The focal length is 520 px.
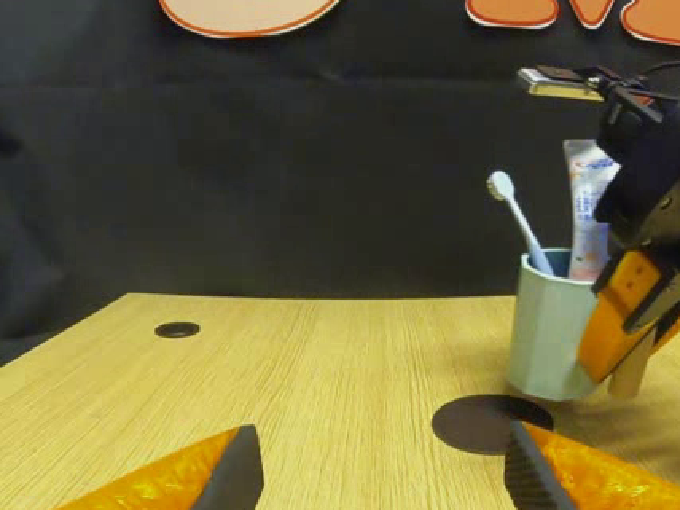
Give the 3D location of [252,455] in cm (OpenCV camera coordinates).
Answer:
(-2.8, 7.2, 14.9)

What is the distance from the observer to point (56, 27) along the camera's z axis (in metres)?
0.598

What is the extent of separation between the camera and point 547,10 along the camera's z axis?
1.827 ft

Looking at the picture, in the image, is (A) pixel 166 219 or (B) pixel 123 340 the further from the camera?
(A) pixel 166 219

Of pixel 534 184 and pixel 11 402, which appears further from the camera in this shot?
pixel 534 184

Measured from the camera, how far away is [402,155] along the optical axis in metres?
0.655

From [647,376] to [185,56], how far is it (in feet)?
2.332

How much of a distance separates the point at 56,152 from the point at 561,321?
708mm

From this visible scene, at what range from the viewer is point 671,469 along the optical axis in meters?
0.284

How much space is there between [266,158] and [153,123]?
0.175 metres

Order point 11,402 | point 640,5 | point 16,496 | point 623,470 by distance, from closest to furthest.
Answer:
point 623,470 < point 16,496 < point 11,402 < point 640,5

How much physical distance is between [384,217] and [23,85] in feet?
1.932

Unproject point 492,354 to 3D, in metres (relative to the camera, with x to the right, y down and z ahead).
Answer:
(0.165, 0.126, 0.532)

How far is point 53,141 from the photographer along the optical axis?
2.166ft

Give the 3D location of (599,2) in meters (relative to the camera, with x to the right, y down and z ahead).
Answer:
(0.347, -0.384, 0.544)

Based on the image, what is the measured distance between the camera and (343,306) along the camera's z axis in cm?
71.5

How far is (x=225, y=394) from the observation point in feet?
1.518

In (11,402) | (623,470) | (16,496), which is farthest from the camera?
(11,402)

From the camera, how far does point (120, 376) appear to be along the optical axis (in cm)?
49.2

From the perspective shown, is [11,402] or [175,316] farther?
[175,316]

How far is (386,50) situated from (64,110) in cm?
47.4

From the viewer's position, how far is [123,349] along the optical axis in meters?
0.565

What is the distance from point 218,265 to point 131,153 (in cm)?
22.4
